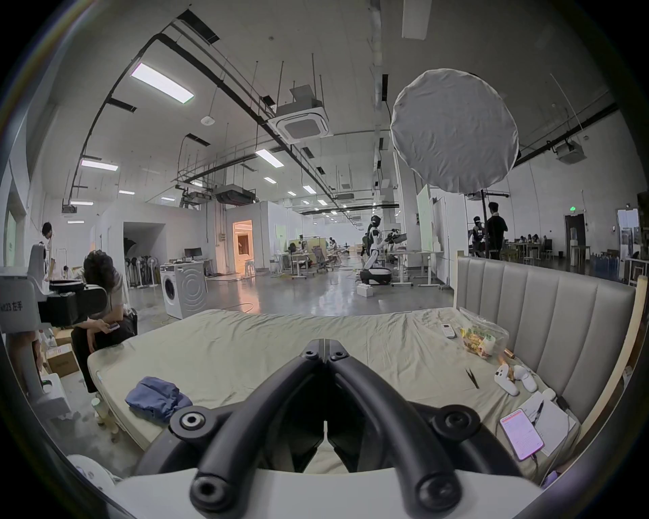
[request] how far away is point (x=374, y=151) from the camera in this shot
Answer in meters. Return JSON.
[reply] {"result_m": 6.61}
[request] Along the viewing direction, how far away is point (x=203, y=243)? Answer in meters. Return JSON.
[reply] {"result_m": 7.19}
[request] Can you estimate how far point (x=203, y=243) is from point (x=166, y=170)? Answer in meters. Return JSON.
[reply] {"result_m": 3.94}
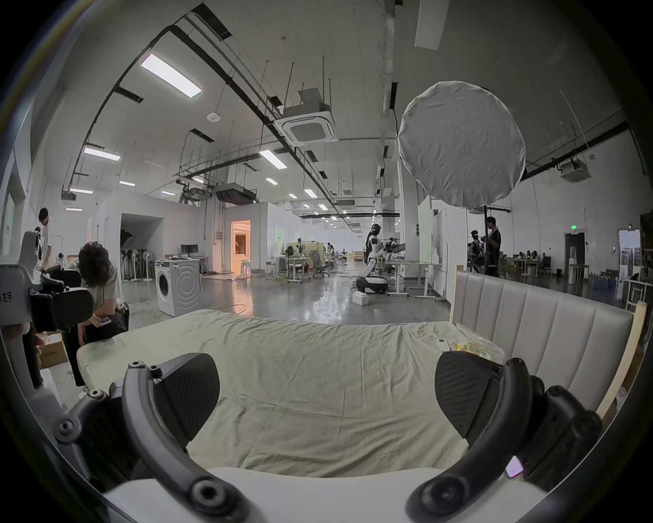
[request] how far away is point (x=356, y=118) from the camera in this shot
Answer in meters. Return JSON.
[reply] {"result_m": 4.94}
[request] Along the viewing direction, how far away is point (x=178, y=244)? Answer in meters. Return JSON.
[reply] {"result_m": 6.02}
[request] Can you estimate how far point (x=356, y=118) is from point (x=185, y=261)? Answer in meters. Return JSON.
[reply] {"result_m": 5.99}
